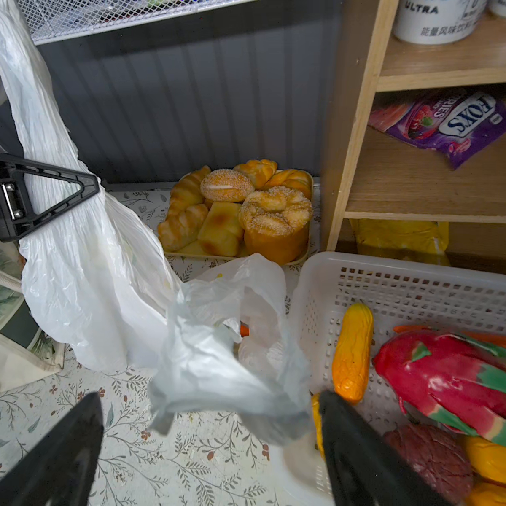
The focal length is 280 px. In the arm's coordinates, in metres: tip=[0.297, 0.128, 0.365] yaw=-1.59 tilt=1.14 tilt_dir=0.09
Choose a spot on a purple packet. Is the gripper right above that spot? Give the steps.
Purple packet: at (451, 122)
Going straight down, the gripper lands at: (272, 460)
Error right in the picture ≈ 0.264 m
Error up in the picture ≈ 0.296 m
Picture right, in the arm's axes = (cos(yaw), sin(yaw)) = (cos(-1.59), sin(-1.59)) = (-0.019, -1.000)
Picture up, in the arm's axes = (-sin(yaw), cos(yaw)) = (1.000, -0.019)
Move = error right × picture right + error up × picture up = 0.264 × (-0.019, -1.000) + 0.296 × (1.000, -0.019) = (0.291, -0.270) m
Goal = tip + move = (0.297, 0.128) + (0.291, -0.270) = (0.588, -0.142) m
Length of the move = √(0.291² + (-0.270)²) = 0.397 m
Lined up (within 0.02 m)? 0.397 ≥ 0.02, so no
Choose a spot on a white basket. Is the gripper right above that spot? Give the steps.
White basket: at (456, 299)
Going straight down, the gripper lands at: (272, 460)
Error right in the picture ≈ 0.251 m
Error up in the picture ≈ 0.146 m
Picture right, in the arm's axes = (cos(yaw), sin(yaw)) = (cos(-1.59), sin(-1.59)) = (-0.019, -1.000)
Picture up, in the arm's axes = (-sin(yaw), cos(yaw)) = (1.000, -0.019)
Move = error right × picture right + error up × picture up = 0.251 × (-0.019, -1.000) + 0.146 × (1.000, -0.019) = (0.141, -0.254) m
Goal = tip + move = (0.297, 0.128) + (0.141, -0.254) = (0.438, -0.126) m
Length of the move = √(0.141² + (-0.254)²) = 0.291 m
Lined up (within 0.02 m)? 0.291 ≥ 0.02, so no
